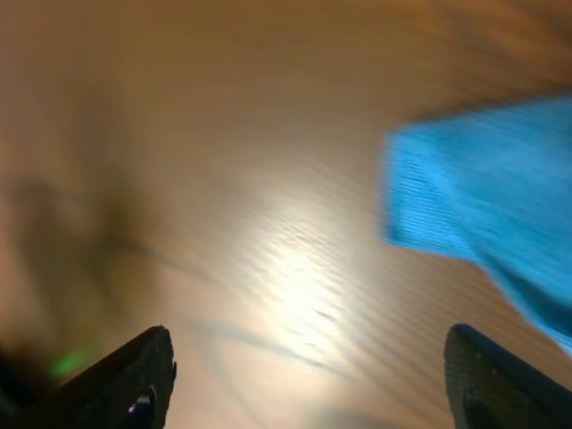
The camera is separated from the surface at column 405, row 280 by 19 cm.
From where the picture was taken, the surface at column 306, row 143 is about 20 cm away.
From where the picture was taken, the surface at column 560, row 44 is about 15 cm away.
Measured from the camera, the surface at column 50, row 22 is 27 cm away.
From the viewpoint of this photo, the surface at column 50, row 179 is 30 cm away.
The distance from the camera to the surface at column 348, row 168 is 20 cm.
